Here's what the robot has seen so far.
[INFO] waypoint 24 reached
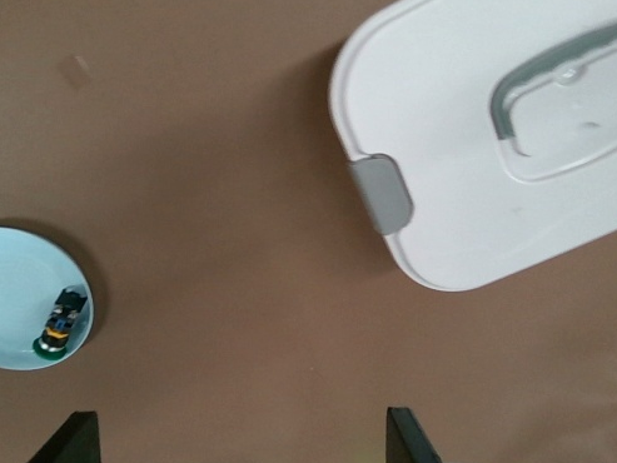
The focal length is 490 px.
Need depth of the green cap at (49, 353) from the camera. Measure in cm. 54cm.
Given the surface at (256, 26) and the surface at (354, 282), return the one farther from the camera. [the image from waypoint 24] The surface at (354, 282).
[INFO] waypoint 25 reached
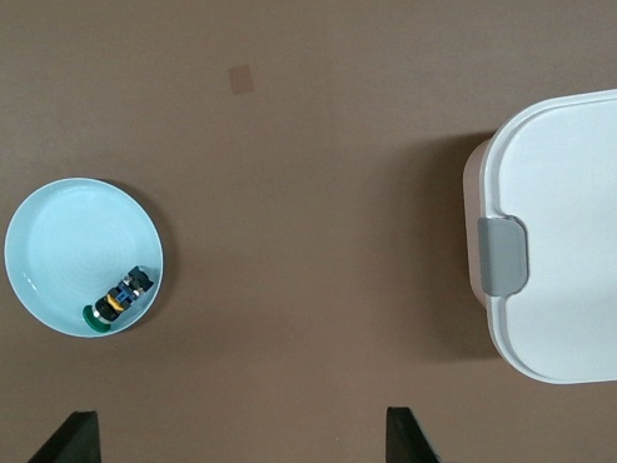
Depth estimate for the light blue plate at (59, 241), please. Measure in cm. 55cm.
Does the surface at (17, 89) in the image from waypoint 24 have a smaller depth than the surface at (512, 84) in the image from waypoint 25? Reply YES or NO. YES.
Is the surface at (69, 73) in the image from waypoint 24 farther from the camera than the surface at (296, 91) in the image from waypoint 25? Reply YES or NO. NO.
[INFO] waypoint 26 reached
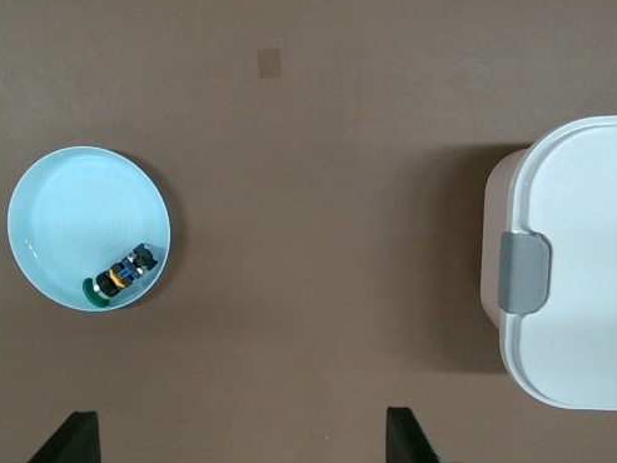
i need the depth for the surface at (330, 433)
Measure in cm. 58cm.
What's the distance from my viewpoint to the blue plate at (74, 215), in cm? 53cm.
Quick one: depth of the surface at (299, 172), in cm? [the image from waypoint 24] 52cm.
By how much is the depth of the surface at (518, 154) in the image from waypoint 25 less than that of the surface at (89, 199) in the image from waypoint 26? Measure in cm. 14cm.
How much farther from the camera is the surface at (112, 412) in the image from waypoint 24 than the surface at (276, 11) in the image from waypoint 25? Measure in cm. 10cm.
